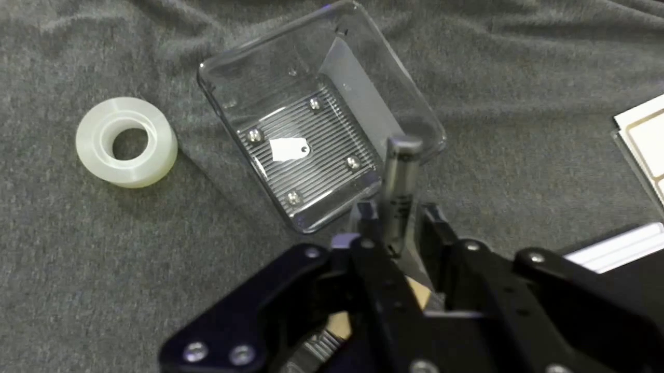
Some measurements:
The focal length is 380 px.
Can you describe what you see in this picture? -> My black gripper is holding a silvery cylindrical object above a grey cloth, with a clear plastic container, a roll of translucent tape and some partly visible white items around it.
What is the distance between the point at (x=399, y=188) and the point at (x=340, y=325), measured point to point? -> About 0.108 m
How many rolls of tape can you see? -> I can see one roll of tape.
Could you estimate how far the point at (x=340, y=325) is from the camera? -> About 0.223 m
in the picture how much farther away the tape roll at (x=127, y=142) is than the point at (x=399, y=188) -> About 0.086 m
